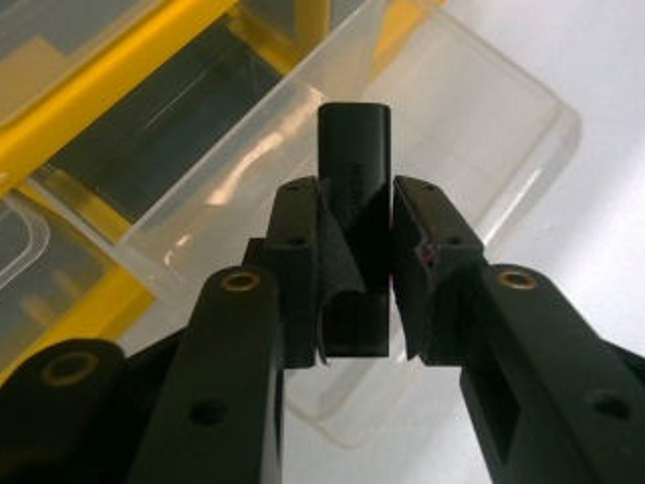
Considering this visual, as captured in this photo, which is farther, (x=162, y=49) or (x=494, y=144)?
(x=494, y=144)

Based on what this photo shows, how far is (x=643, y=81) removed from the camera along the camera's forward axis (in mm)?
256

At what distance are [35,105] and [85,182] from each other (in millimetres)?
117

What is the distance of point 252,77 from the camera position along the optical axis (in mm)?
228

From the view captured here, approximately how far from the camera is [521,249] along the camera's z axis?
0.22 meters

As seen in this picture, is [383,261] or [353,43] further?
[353,43]

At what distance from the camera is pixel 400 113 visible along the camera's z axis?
0.794ft

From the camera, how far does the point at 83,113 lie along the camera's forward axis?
0.355 ft

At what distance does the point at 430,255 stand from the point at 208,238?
14.9cm

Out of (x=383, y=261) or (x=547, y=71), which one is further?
(x=547, y=71)

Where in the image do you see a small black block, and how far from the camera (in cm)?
(355, 190), 9.7 cm

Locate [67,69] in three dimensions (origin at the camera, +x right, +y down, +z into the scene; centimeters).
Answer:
(-5.7, -3.9, 9.9)

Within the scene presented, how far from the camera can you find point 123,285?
0.18 meters

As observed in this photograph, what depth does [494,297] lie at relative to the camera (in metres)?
0.07

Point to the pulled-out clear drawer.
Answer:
(430, 152)

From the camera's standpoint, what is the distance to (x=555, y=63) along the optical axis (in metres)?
0.26

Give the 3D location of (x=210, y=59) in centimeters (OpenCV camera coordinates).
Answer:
(-5.7, -9.3, 22.4)

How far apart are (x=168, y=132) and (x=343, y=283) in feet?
0.57
